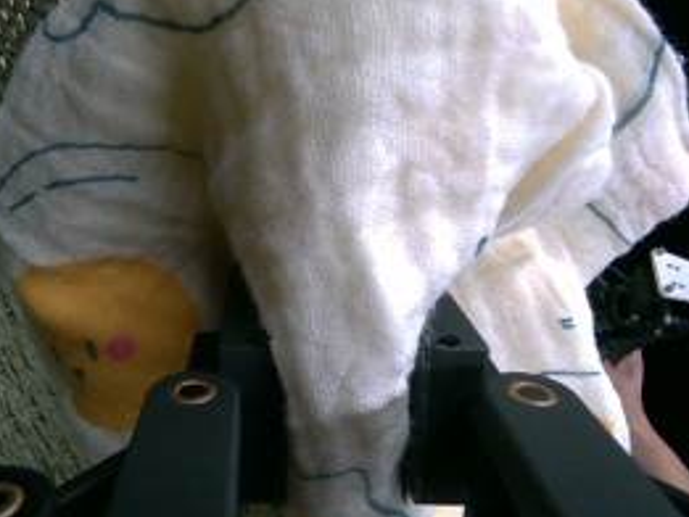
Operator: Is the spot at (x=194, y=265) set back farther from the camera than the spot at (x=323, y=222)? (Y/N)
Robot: Y
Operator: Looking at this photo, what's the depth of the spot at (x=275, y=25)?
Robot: 70 millimeters
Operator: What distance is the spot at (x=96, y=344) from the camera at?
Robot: 90 millimeters
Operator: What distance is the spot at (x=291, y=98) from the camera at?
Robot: 71 millimeters
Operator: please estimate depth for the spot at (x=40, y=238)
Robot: 86 millimeters
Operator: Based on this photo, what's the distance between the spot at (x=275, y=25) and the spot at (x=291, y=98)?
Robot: 9 millimeters
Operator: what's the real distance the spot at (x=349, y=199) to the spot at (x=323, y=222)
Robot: 4 millimeters
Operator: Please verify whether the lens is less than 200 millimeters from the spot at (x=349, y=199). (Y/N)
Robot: Y
